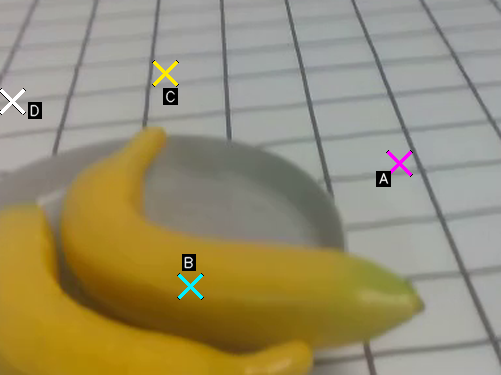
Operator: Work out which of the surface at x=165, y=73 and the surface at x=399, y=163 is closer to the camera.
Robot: surface at x=399, y=163
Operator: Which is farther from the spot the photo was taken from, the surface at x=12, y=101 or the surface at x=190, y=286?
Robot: surface at x=12, y=101
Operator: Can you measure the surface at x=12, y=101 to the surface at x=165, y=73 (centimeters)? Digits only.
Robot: 9.8
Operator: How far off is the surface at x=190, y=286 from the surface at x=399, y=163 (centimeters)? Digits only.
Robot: 16.6
